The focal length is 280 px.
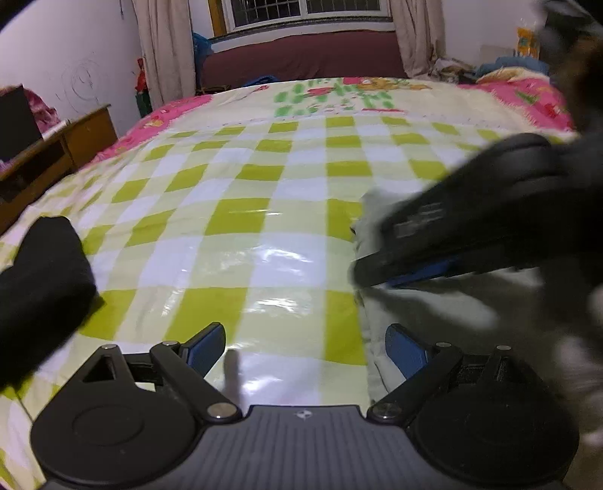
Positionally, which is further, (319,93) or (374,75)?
(374,75)

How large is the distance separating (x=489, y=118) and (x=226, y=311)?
0.776 m

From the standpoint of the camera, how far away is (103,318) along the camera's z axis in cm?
20.8

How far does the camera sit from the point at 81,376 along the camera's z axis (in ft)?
0.209

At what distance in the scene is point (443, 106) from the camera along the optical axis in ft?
2.034

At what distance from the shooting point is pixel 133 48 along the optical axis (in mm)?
1612

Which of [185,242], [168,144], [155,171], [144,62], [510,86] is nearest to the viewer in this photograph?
[185,242]

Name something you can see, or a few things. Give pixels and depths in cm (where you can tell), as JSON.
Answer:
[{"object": "wooden cabinet", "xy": [56, 150]}, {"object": "dark red bench", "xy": [302, 56], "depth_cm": 172.6}, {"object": "folded black garment", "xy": [37, 278]}, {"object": "pants", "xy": [433, 309], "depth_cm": 16.3}]

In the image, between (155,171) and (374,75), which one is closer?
(155,171)

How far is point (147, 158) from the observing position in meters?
0.450

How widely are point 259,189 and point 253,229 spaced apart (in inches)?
3.05

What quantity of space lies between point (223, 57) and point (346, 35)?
3.238 ft

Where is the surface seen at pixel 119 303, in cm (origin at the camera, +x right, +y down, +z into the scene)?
(-16.8, 3.9, 21.7)

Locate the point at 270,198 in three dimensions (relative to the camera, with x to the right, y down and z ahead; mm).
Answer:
(-35, -68, 294)

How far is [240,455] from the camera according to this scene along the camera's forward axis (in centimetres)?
4.5

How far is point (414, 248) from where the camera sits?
0.383ft

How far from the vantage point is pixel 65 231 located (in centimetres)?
29.4

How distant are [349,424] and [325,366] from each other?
0.343 ft
